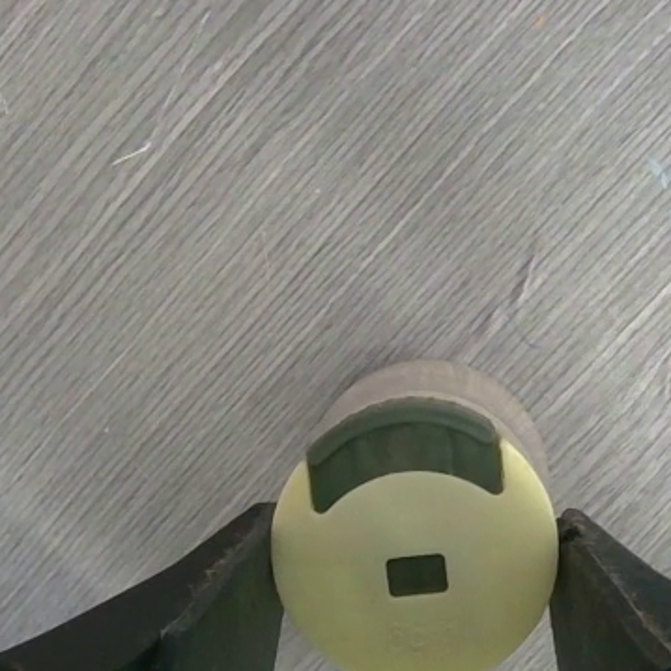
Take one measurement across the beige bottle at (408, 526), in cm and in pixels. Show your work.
Real size: about 4.5 cm
Edge pixels: (273, 526), (556, 526)
Size in pixels = 556 - 273 = 283 px
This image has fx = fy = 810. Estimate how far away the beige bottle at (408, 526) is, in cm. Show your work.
Depth = focal length * real size / size in pixels = 810 * 4.5 / 283 = 12.9 cm
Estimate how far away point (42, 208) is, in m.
0.233
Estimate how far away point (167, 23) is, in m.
0.228
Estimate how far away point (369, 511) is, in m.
0.128
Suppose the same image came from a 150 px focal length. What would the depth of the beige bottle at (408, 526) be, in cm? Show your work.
Depth = focal length * real size / size in pixels = 150 * 4.5 / 283 = 2.4 cm
